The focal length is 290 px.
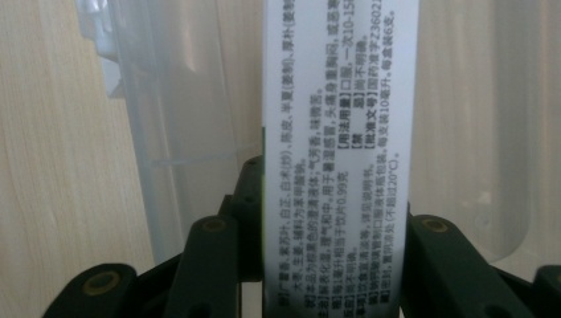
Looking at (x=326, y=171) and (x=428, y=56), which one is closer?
(x=326, y=171)

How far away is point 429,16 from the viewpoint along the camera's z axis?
0.165m

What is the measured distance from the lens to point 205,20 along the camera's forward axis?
0.166 m

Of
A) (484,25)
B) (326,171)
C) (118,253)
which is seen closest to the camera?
(326,171)

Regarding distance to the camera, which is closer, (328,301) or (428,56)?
(328,301)

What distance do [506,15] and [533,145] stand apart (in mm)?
79

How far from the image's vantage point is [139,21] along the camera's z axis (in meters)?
0.167

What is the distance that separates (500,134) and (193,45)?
19.2 centimetres

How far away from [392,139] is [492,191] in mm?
162

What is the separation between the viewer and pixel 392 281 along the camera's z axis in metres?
0.067

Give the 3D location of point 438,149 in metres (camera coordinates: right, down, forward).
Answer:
(0.098, -0.007, 0.175)

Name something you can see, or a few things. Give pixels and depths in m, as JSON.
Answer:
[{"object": "white printed medicine box", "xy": [340, 153], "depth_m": 0.061}]

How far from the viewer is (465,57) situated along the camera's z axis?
0.549 ft

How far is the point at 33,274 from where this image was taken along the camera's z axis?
18.7 cm

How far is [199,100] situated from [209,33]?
0.039m

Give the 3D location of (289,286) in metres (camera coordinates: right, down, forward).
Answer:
(0.002, 0.029, 0.065)

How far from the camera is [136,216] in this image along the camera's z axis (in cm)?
18.2

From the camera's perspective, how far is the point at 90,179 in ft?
0.588
